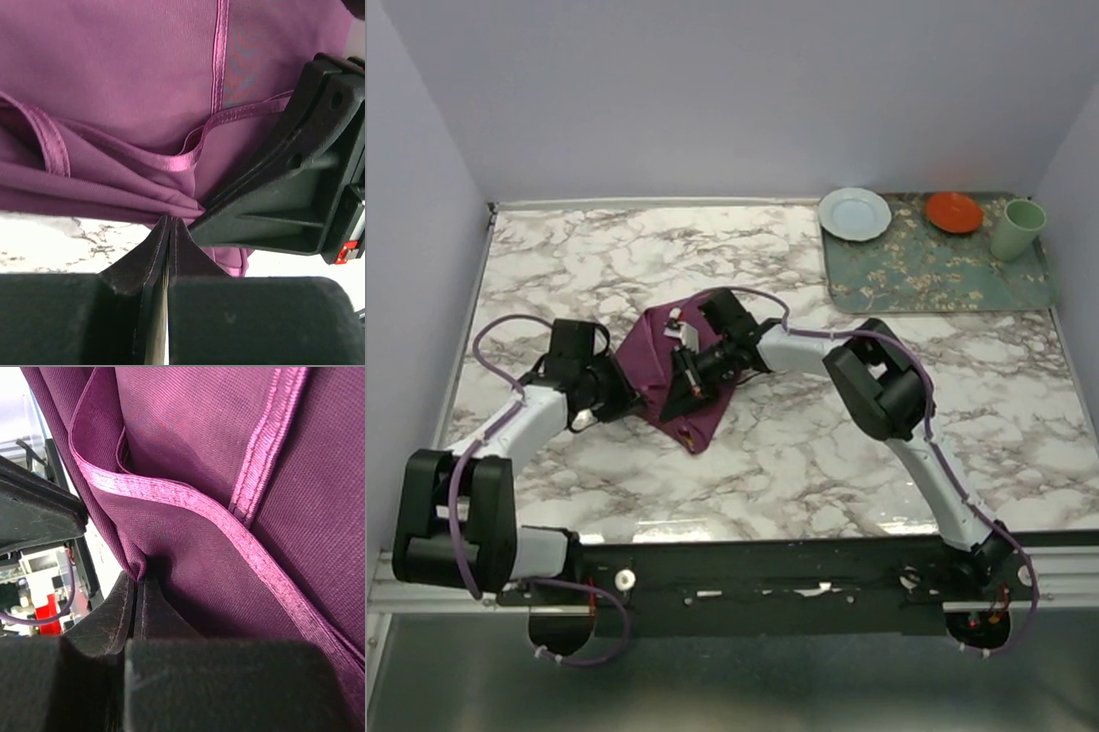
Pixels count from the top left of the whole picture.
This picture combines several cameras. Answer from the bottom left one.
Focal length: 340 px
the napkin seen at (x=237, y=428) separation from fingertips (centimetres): 9
